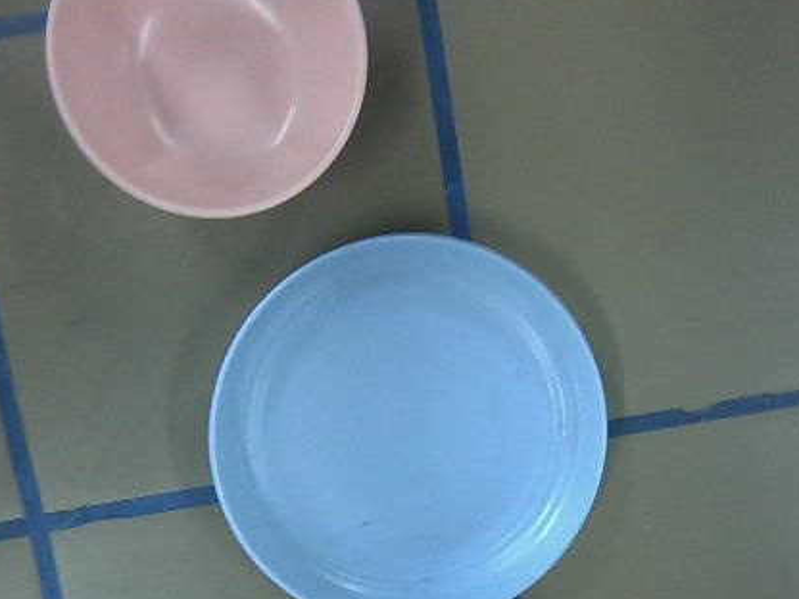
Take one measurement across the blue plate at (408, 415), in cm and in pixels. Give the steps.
Physical span ≈ 20.0 cm
Edge pixels: (210, 431), (605, 431)
Apparent span = 605 - 210 = 395 px
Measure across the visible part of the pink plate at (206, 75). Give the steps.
Physical span ≈ 13.4 cm
Edge pixels: (52, 88), (363, 88)
Apparent span = 363 - 52 = 311 px
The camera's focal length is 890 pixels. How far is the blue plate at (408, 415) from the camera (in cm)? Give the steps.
Distance = focal length · physical span / apparent span = 890 · 20.0 / 395 = 45.1 cm
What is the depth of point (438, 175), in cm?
45.5
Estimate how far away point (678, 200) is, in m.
0.469
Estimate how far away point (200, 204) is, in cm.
40.4
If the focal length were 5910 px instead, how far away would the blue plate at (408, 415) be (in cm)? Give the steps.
Distance = focal length · physical span / apparent span = 5910 · 20.0 / 395 = 299.2 cm
